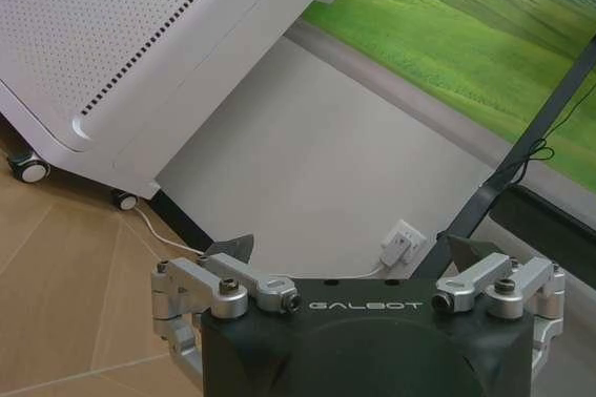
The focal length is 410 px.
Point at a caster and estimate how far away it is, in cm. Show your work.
Pixel: (28, 167)
Endpoints: (26, 155), (34, 182)
Apparent size = √((34 - 26)² + (182 - 155)²) = 28 px
Actual size ≈ 5.5 cm
Distance from the camera = focal length · actual size / apparent size = 410 · 5.5 / 28 = 80.5 cm
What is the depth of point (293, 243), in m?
1.130
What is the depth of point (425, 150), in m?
1.141
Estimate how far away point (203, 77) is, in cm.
95.5
